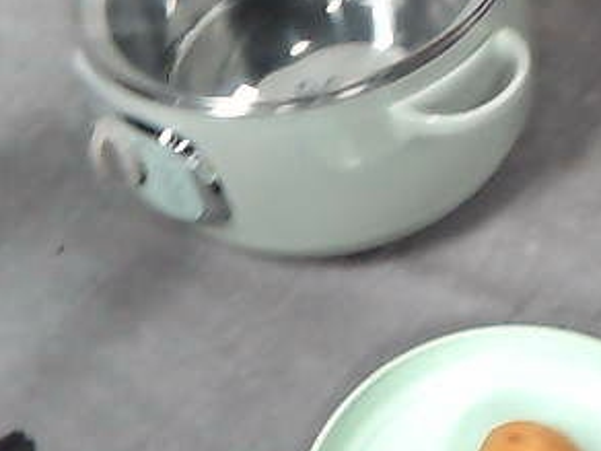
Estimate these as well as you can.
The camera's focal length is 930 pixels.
Estimate the true distance between the point at (120, 42) and the point at (23, 342).
Answer: Roughly 7.0 inches in a straight line.
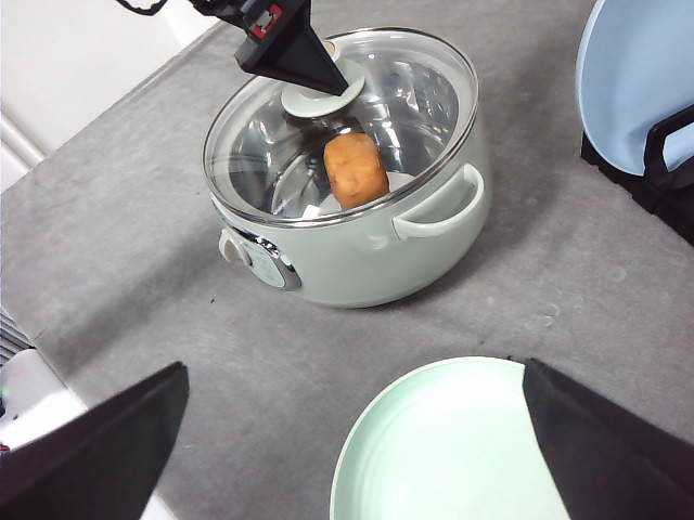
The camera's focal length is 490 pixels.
Estimate the true distance between the point at (322, 407) and the point at (105, 498).
Answer: Roughly 13.4 inches in a straight line.
